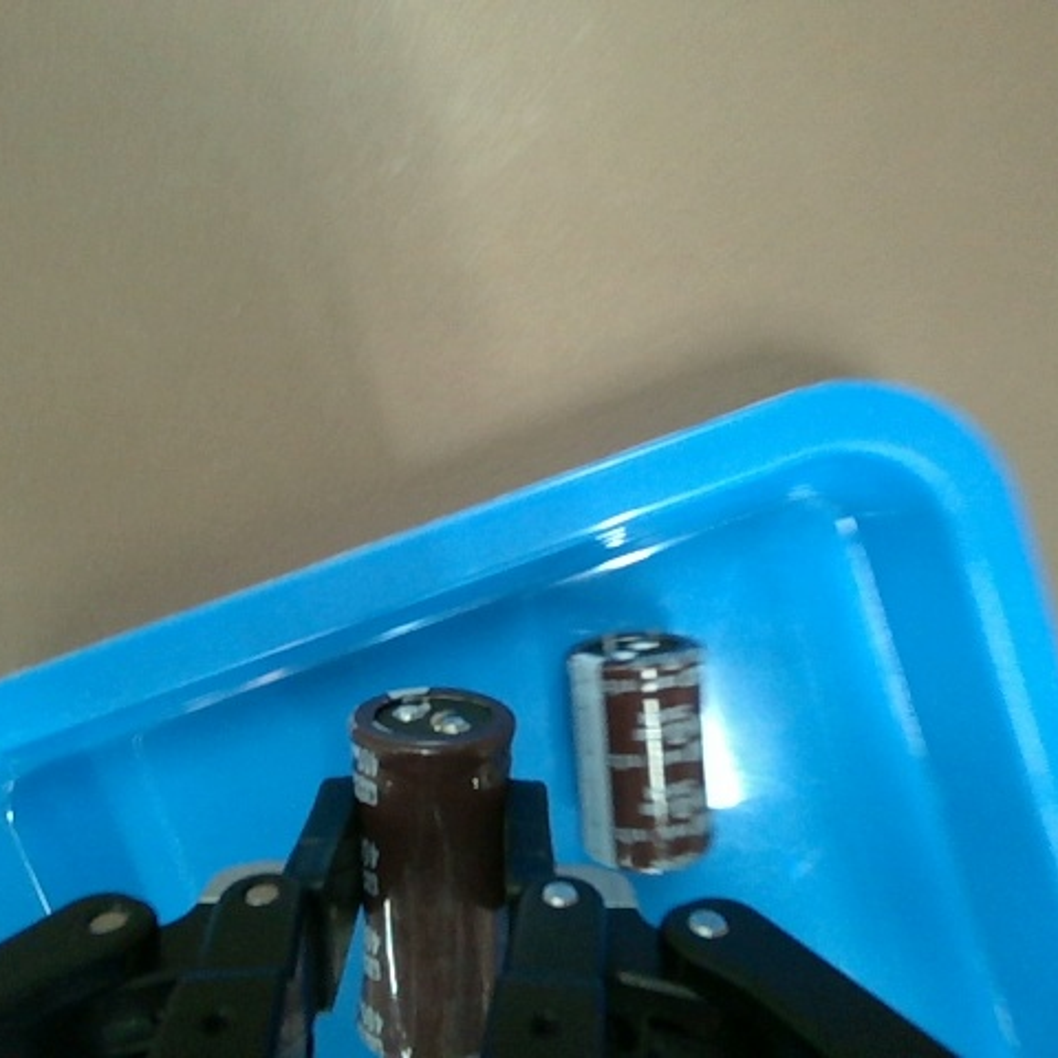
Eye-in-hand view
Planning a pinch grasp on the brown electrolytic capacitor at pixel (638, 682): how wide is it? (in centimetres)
2.6 cm.

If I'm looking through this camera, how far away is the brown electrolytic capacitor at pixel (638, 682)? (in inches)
6.9 in.

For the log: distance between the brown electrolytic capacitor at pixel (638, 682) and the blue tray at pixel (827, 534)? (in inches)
2.5 in.

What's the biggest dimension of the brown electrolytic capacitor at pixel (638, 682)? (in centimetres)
5.1 cm.

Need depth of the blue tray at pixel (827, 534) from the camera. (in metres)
0.201 m.

